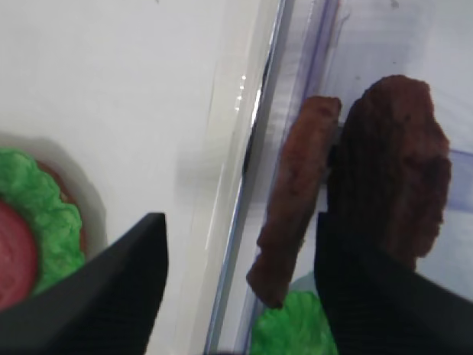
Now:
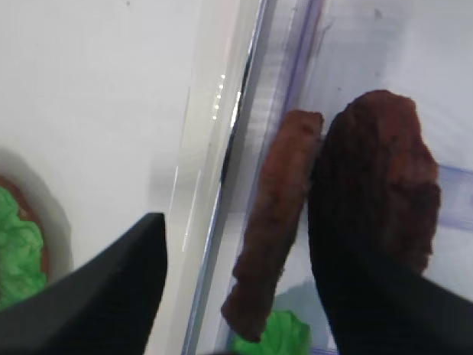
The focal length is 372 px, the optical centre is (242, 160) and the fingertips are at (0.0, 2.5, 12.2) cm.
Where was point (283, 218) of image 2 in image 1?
[302, 192]
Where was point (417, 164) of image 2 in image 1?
[429, 140]
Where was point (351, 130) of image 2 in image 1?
[368, 114]
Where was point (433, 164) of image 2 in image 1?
[444, 140]
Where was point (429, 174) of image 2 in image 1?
[440, 149]
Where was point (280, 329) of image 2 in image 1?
[301, 309]
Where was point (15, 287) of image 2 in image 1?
[57, 264]
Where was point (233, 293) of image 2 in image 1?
[258, 262]
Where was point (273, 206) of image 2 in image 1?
[293, 181]
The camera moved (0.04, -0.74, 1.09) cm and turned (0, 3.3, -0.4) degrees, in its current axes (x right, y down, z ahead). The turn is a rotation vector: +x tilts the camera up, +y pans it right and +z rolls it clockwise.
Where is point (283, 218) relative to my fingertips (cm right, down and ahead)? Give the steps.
Match in image 1: (302, 192)
Lens distortion: small
Without the rotation = (302, 192) rotated by (0, -3.3, 0.4) degrees = (280, 192)
Disparity in y = 192 - 218 = -26 px
Pixels from centre = 192 - 160 = 32 px
Depth = (focal length × move down - pixels from centre × move ahead) / disparity = (372 × (-0.74) - 32 × 1.09) / (-26) = (-275.28 - 34.88) / (-26) = -310.16 / (-26) = 11.9 cm
Right of the camera = (x - centre x) × depth / focal length = (283 - 242) × 11.9 / 372 = 1.3 cm
Down from the camera = (y - centre y) × depth / focal length = (218 - 160) × 11.9 / 372 = 1.9 cm
Offset = (right, down, depth) - fingertips = (1.3, 1.9, 11.9) - (0.0, 2.5, 12.2) = (1.3, -0.6, -0.3) cm
Is that point where the fingertips would close? yes
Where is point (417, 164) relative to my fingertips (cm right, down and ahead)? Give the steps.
Match in image 1: (429, 140)
Lens distortion: small
Without the rotation = (429, 140) rotated by (0, -3.3, 0.4) degrees = (403, 142)
Disparity in y = 142 - 164 = -22 px
Pixels from centre = 142 - 160 = -18 px
Depth = (focal length × move down - pixels from centre × move ahead) / disparity = (372 × (-0.74) - (-18) × 1.09) / (-22) = (-275.28 - (-19.62)) / (-22) = -255.66 / (-22) = 11.6 cm
Right of the camera = (x - centre x) × depth / focal length = (417 - 242) × 11.6 / 372 = 5.5 cm
Down from the camera = (y - centre y) × depth / focal length = (164 - 160) × 11.6 / 372 = 0.1 cm
Offset = (right, down, depth) - fingertips = (5.5, 0.1, 11.6) - (0.0, 2.5, 12.2) = (5.5, -2.4, -0.6) cm
Is that point where the fingertips would close? no
